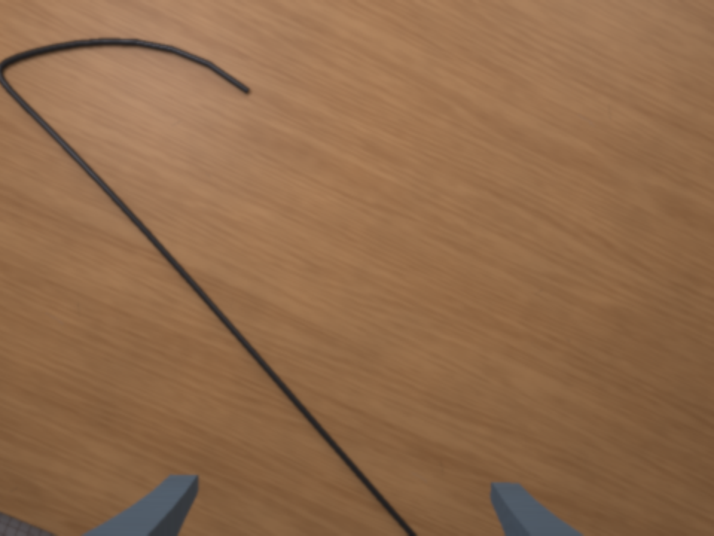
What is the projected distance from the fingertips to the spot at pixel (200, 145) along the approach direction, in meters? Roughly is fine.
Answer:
0.29 m
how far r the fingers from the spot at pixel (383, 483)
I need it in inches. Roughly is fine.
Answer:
12 in
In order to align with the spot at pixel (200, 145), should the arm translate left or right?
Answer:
left
